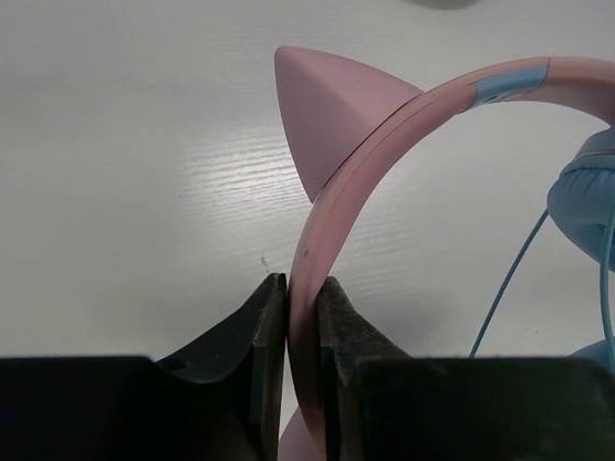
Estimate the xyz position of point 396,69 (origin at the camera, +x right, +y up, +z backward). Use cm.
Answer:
(6.9, 12.5, -33.4)

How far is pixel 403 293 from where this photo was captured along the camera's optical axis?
0.981 feet

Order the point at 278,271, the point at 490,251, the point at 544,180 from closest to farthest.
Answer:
the point at 278,271 → the point at 490,251 → the point at 544,180

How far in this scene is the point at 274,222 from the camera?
11.23 inches

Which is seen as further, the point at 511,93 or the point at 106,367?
the point at 511,93

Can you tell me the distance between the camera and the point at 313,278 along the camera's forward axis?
12.3 centimetres

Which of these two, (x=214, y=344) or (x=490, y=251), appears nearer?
(x=214, y=344)

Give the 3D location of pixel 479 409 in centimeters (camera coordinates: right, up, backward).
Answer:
(1.3, -1.3, -3.1)

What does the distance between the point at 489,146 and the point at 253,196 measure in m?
0.195

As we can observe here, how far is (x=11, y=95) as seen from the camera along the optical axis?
0.848 ft

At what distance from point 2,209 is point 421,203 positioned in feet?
0.869

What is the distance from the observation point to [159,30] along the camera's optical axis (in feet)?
0.952

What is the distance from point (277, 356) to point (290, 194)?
0.189 m

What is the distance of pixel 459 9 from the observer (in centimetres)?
36.2

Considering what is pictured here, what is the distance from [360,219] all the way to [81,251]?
175 mm

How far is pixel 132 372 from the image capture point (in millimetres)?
36

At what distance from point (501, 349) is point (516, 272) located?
6.0 cm

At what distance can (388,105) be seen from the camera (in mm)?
129

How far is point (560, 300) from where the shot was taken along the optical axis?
1.087 feet

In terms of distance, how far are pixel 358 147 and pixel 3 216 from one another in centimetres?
22.1

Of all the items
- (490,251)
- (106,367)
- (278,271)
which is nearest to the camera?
(106,367)

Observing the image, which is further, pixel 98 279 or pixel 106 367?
pixel 98 279

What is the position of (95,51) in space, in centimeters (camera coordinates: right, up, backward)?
(-13.4, 11.3, -27.6)
